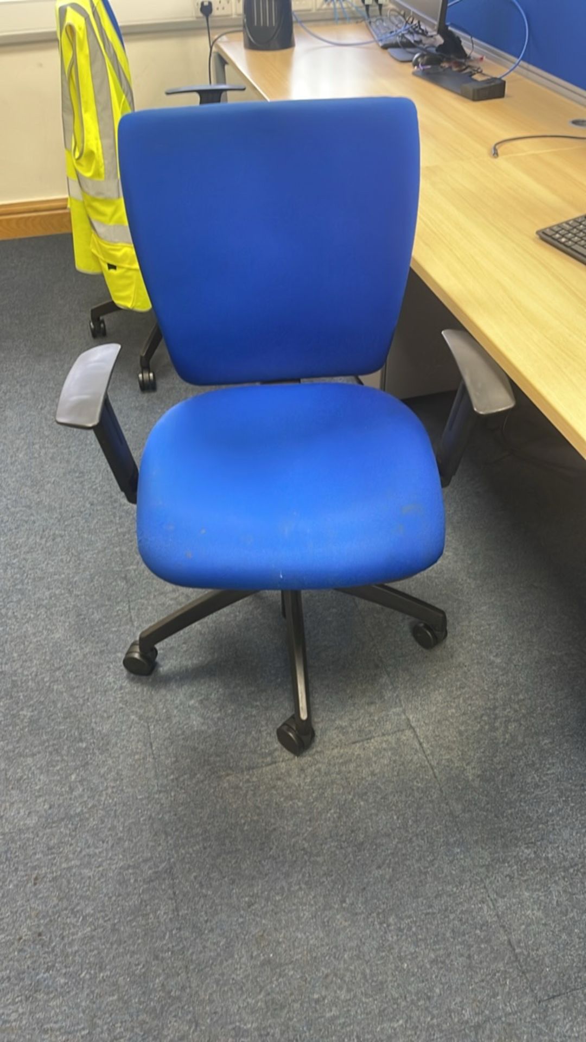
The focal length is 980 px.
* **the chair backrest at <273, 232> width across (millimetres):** 466
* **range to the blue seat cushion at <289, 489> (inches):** 61.9
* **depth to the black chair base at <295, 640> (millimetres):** 1812
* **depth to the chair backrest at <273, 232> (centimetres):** 163.5
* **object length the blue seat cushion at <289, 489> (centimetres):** 48.1
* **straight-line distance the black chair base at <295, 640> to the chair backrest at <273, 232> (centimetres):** 72.5
